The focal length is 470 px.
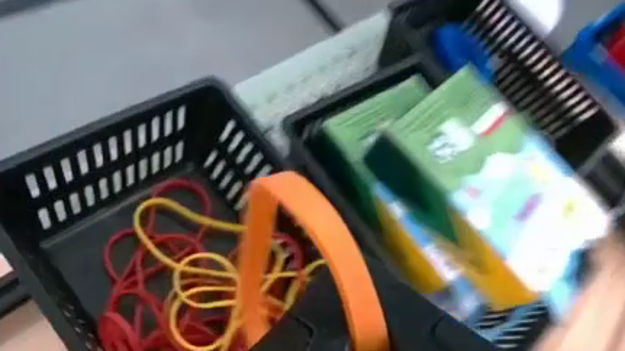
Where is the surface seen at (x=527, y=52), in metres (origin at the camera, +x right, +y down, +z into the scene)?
(0.156, -0.089, 0.345)

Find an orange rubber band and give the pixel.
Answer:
(309,255)

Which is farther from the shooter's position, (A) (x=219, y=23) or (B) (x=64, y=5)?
(A) (x=219, y=23)

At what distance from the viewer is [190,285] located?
0.208 metres

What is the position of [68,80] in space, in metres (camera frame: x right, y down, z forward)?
(-0.693, -0.270, 1.340)

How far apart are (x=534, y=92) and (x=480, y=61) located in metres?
0.050

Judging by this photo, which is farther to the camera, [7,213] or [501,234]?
[501,234]

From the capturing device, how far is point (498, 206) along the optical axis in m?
0.204

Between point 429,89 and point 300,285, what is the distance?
5.47 inches

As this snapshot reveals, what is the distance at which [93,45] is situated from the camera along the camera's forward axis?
142.4cm

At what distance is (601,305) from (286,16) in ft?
4.928

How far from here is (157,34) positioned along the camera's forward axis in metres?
1.528

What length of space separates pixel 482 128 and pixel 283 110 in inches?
4.87

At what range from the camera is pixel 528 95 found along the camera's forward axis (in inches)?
13.90

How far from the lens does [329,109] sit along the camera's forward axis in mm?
236

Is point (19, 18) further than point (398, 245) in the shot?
Yes

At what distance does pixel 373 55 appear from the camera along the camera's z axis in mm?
345

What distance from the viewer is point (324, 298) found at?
80 mm
